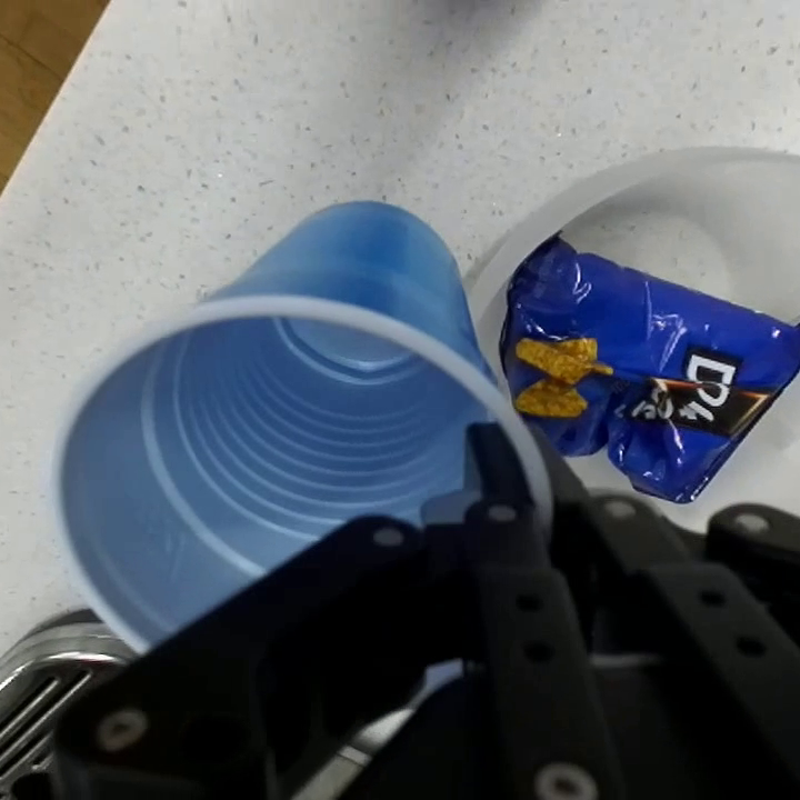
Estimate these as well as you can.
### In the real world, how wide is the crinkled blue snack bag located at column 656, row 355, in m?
About 0.122 m.

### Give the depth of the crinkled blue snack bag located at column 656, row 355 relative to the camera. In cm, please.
About 35.7 cm.

